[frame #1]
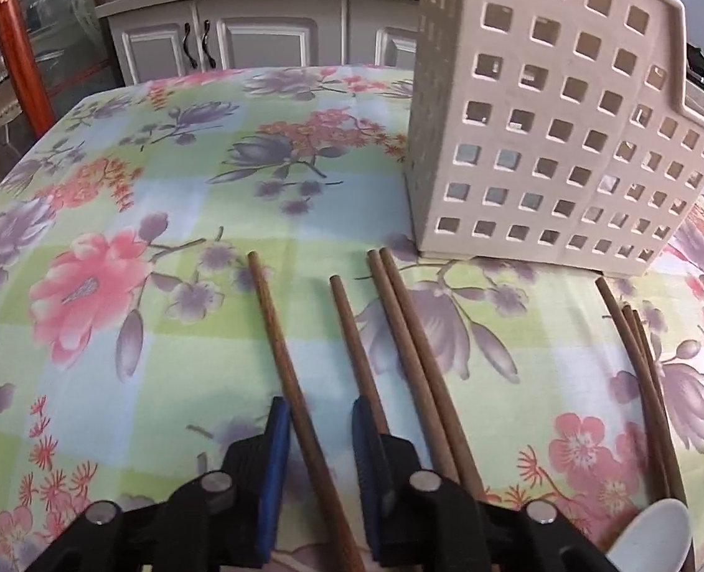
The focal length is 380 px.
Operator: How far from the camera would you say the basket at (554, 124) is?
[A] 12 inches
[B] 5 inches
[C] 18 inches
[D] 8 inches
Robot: [B] 5 inches
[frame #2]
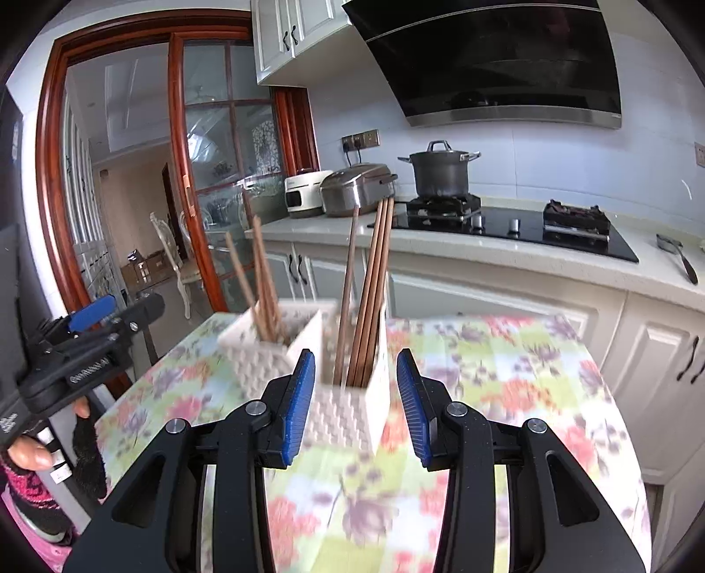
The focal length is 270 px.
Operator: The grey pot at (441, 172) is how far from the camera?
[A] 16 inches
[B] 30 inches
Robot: [B] 30 inches
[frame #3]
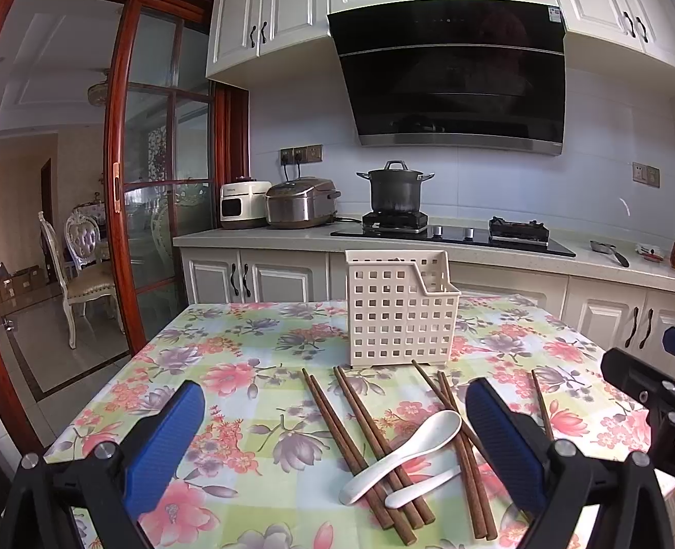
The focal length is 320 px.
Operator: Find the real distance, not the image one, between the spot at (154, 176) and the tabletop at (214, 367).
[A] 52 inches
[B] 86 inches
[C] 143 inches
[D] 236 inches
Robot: [A] 52 inches
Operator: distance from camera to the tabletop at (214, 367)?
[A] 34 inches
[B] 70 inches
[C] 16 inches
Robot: [C] 16 inches
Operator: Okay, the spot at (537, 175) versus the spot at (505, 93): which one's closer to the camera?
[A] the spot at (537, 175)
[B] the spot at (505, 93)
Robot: [B] the spot at (505, 93)
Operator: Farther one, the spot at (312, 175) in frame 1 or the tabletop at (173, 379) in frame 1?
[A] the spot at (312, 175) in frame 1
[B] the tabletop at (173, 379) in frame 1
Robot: [A] the spot at (312, 175) in frame 1
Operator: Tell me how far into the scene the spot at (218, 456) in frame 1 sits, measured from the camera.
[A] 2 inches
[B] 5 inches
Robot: [B] 5 inches
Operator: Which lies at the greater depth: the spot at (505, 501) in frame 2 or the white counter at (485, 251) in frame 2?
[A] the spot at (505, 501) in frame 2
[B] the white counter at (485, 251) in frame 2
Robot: [B] the white counter at (485, 251) in frame 2
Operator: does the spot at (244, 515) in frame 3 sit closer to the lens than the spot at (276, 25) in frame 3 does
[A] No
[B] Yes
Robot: [B] Yes
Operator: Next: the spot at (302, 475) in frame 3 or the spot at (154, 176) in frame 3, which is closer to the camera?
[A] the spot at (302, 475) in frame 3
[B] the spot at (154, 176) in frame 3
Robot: [A] the spot at (302, 475) in frame 3
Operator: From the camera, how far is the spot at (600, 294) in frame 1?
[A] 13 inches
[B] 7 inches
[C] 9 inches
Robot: [B] 7 inches
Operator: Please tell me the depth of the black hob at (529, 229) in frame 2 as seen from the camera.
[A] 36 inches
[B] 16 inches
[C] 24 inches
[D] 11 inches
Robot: [C] 24 inches
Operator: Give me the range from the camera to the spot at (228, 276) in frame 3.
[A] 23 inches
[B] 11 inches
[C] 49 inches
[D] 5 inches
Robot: [C] 49 inches
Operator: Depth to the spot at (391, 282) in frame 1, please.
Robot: 7 inches
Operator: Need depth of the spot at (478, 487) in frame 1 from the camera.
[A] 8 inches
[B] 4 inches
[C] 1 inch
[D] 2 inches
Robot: [B] 4 inches
